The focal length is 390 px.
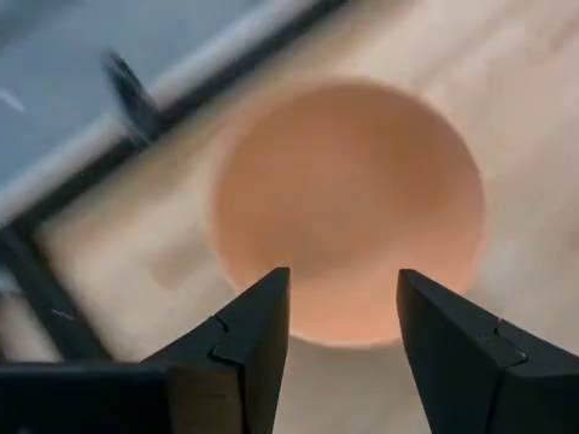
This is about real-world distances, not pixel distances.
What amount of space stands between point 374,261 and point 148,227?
16.3 cm

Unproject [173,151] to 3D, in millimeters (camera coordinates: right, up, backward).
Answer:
(-88, 50, -303)

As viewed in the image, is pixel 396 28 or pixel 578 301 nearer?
pixel 578 301

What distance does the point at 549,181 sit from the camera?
0.275 metres

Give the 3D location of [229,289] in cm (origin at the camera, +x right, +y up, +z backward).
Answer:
(-4.1, -5.0, -27.2)

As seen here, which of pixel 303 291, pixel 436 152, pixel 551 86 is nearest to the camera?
pixel 436 152

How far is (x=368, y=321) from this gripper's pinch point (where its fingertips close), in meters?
0.150

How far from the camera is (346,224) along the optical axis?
0.277 m

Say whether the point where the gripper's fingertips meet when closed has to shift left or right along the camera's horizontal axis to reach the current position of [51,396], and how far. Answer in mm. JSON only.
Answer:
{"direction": "left", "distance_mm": 39}

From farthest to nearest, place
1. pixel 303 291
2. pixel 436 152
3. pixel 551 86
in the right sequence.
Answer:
pixel 551 86 > pixel 303 291 > pixel 436 152

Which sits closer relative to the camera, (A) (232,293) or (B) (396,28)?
(A) (232,293)

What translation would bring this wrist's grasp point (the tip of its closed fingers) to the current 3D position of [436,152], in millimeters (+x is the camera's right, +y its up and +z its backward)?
(73, 60, -127)

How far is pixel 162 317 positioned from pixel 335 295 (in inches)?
4.68

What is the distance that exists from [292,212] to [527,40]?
0.244 m

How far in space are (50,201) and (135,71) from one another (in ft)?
0.406

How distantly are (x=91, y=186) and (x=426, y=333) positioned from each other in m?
0.282

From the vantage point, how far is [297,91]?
0.236 m

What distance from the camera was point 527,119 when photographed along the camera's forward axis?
28.9 cm

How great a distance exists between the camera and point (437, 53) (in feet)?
1.019

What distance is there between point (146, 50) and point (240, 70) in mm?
87

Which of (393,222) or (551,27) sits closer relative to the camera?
(393,222)

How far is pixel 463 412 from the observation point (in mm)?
69

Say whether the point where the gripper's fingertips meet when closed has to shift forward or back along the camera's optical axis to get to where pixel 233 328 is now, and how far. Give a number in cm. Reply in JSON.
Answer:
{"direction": "back", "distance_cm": 3.8}

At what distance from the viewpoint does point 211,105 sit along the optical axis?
0.311 meters

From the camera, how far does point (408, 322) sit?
0.093 meters

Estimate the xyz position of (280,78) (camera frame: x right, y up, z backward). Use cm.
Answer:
(-0.7, 11.0, -31.4)

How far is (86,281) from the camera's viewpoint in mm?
280
